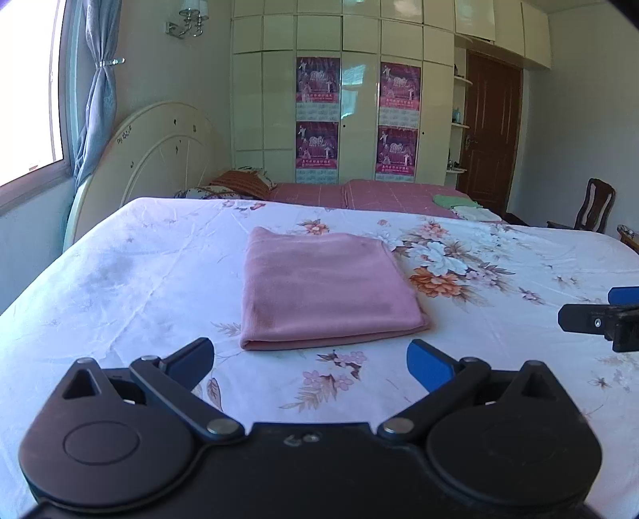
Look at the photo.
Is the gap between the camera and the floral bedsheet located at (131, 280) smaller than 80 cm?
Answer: yes
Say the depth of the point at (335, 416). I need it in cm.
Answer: approximately 25.8 cm
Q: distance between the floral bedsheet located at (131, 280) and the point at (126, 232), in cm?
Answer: approximately 18.7 cm
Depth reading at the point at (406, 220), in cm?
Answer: approximately 70.4 cm
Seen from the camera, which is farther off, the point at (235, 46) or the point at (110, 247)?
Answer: the point at (235, 46)
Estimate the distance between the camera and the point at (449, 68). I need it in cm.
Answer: approximately 206.6 cm
